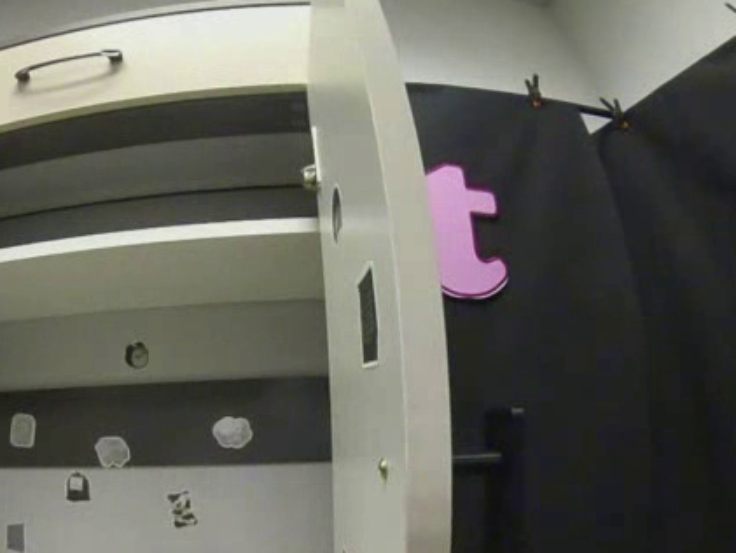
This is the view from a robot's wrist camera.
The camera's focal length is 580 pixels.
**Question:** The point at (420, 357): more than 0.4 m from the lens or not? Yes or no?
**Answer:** No

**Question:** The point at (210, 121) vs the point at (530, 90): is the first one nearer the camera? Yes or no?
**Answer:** Yes

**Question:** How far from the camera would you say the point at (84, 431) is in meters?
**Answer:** 0.715

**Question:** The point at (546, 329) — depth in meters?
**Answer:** 1.014

